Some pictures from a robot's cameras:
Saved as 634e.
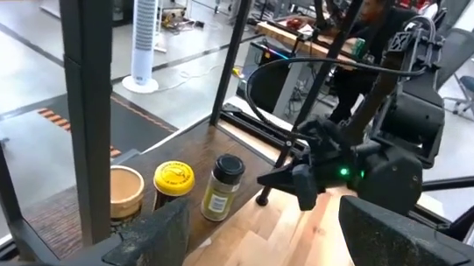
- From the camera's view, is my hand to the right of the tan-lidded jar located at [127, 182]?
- Yes.
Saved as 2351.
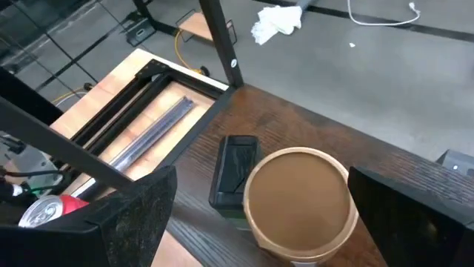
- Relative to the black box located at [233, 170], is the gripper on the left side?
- No.
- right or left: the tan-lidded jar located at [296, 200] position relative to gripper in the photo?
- Right.
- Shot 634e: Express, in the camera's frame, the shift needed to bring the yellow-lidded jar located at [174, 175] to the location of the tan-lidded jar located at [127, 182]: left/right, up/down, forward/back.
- Left 48 mm; down 7 mm; back 30 mm.
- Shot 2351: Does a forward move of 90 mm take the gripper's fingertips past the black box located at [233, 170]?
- Yes.
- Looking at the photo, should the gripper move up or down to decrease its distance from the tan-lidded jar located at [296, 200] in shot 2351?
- Down.
